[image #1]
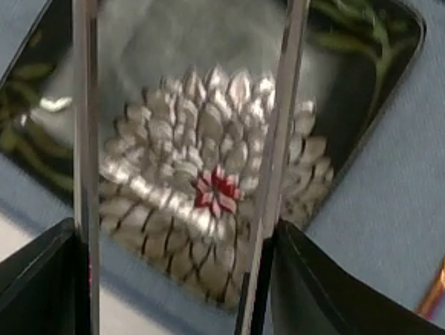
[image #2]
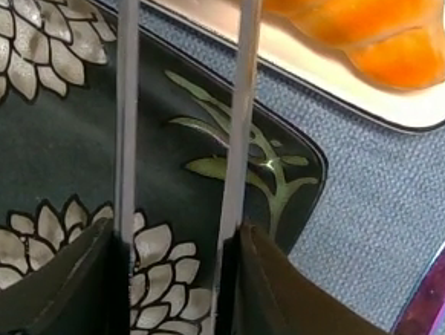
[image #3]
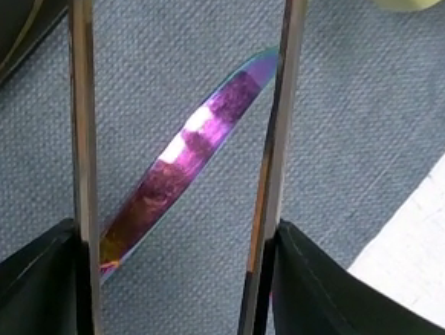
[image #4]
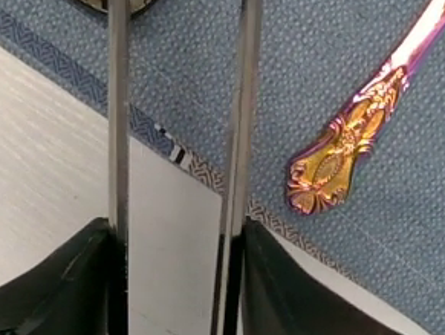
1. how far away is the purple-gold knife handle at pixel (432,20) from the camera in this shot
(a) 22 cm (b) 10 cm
a
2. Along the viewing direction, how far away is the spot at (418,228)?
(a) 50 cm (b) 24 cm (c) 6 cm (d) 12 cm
b
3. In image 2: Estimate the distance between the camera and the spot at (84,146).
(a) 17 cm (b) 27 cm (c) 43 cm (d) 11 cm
b
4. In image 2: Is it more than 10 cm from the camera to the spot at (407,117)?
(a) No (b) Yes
b
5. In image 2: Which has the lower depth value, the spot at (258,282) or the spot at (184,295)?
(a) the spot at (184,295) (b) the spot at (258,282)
b
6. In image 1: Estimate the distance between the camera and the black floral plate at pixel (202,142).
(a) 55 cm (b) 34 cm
b
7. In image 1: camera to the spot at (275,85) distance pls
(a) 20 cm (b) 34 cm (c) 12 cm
b
